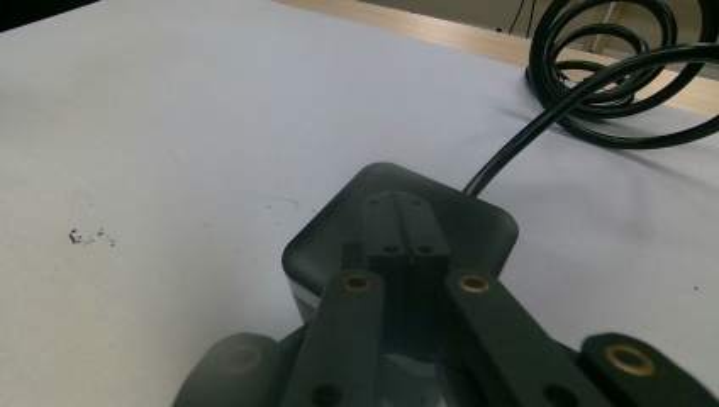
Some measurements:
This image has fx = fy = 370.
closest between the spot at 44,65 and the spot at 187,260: The spot at 187,260
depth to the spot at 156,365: 150 mm
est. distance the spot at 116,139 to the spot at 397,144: 196 mm
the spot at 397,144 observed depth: 236 mm
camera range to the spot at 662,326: 151 mm
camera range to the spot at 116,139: 257 mm
